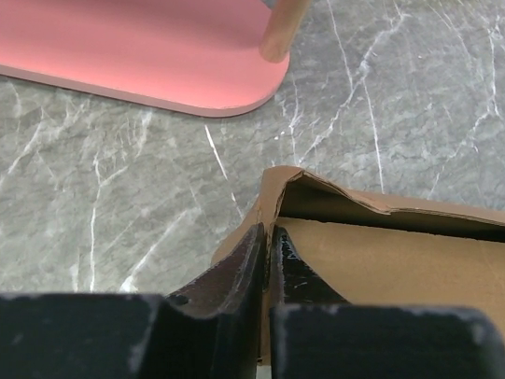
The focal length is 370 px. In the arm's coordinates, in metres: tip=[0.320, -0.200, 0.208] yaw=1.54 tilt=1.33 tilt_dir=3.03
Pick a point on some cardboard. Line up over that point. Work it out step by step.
Cardboard: at (383, 248)
Where the gripper would land: (207, 300)
Gap right in the image ≈ 0.058 m
Gap up in the image ≈ 0.002 m
Image right, in the arm's axes = (cos(yaw), sin(yaw)) = (cos(1.54), sin(1.54)) = (0.031, 1.000)
Image up, in the arm's axes = (-sin(yaw), cos(yaw)) = (-1.000, 0.031)
Move = gap right * image right + gap up * image up = 0.058 * (0.031, 1.000) + 0.002 * (-1.000, 0.031) = (0.000, 0.058) m
New position = tip + move = (0.320, -0.200) + (0.000, 0.058) = (0.320, -0.142) m
Distance to move = sqrt(0.000^2 + 0.058^2) = 0.058 m
Lined up to begin with (within 0.02 m)? 0.058 >= 0.02, so no
